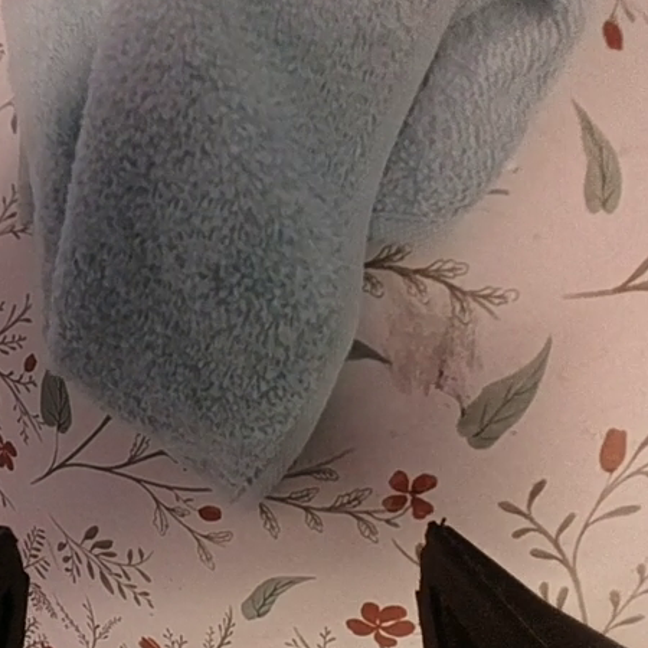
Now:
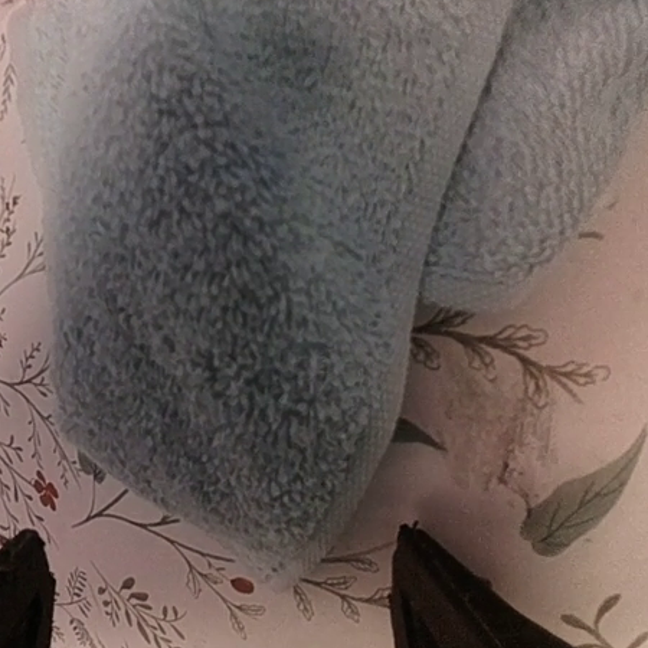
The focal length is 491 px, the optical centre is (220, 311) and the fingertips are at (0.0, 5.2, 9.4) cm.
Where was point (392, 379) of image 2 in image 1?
[352, 295]
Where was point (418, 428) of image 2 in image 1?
[367, 346]
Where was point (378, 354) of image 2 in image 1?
[341, 274]
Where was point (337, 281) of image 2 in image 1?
[312, 215]
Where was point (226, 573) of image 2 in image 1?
[194, 504]
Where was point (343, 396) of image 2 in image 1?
[318, 302]
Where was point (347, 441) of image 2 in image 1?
[321, 341]
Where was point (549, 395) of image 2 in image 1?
[472, 313]
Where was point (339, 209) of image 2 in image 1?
[309, 165]
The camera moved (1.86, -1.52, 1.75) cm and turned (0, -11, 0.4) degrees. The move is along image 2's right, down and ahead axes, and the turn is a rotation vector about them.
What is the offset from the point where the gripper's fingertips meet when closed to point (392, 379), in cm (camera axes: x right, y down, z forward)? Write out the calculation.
Same point in image 1: (352, 295)
Lens distortion: small
Corrected for the turn = (352, 295) rotated by (0, 11, -0.4) degrees = (460, 292)
Shift in y = 292 − 379 = -87 px
Pixels from centre = 292 − 311 = -19 px
Depth = (focal length × move down − pixels from centre × move ahead) / shift = (491 × (-1.52) − (-19) × 1.75) / (-87) = (-746.32 − (-33.25)) / (-87) = -713.07 / (-87) = 8.2 cm
Right of the camera = (x − centre x) × depth / focal length = (392 − 220) × 8.2 / 491 = 2.9 cm
Down from the camera = (y − centre y) × depth / focal length = (379 − 311) × 8.2 / 491 = 1.1 cm
Offset = (right, down, depth) − fingertips = (2.9, 1.1, 8.2) − (0.0, 5.2, 9.4) = (2.9, -4.1, -1.2) cm
If I closed now, would that point be between the fingertips? no
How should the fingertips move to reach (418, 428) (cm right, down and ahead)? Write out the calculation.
Same point in image 1: (367, 346)
Lens distortion: too large to triangulate
Depth by eye ≈ 9.1 cm
Right of the camera ≈ 4.0 cm
Down from the camera ≈ 2.3 cm
Offset = (right, down, depth) − fingertips = (4.0, 2.3, 9.1) − (0.0, 5.2, 9.4) = (4.0, -2.9, -0.3) cm
If I closed now, would that point be between the fingertips? no
